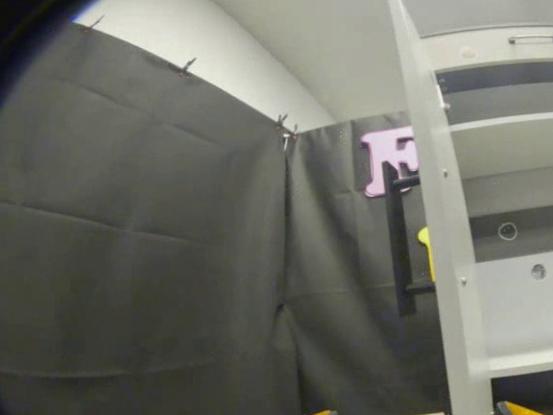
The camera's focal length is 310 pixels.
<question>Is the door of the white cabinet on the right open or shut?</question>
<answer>The cabinet door is open.</answer>
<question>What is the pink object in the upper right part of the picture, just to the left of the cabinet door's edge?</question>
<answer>It is a decorative letter F.</answer>
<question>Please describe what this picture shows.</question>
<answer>The picture shows dark grey fabric hung as a backdrop beside a white cabinet with shelves, with a pink letter and part of a yellow object visible near the cabinet door.</answer>
<question>I'm checking: the spot at pixel column 388, row 291 further than 2 ft from the camera?</question>
<answer>yes</answer>
<question>Estimate how far from the lens the dark bar handle located at column 398, row 235 is.</question>
<answer>0.8 ft</answer>
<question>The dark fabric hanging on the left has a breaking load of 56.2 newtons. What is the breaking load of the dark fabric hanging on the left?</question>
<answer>The breaking load of the dark fabric is 56.2 newtons.</answer>
